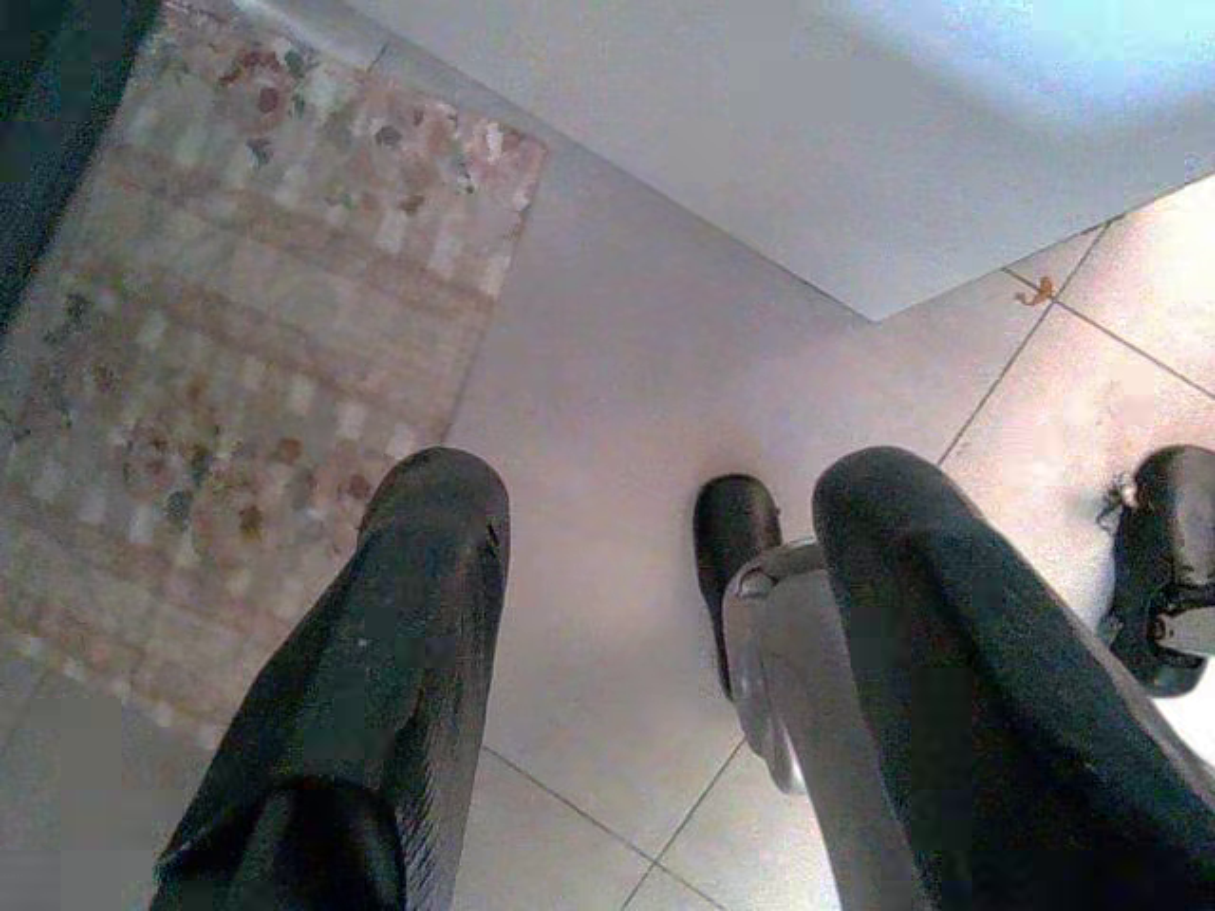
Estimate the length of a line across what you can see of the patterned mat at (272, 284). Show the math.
Physical span ≈ 58.9 cm
Edges: (87, 680), (372, 72)
Apparent span = √((372 − 87)² + (680 − 72)²) = 671 px
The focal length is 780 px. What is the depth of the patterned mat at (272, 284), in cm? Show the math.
Depth = focal length × physical span / apparent span = 780 × 58.9 / 671 = 68.5 cm
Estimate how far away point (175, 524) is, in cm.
67.0
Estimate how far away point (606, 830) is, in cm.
65.2
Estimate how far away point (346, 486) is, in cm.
65.1
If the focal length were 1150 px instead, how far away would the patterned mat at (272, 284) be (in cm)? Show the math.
Depth = focal length × physical span / apparent span = 1150 × 58.9 / 671 = 100.9 cm
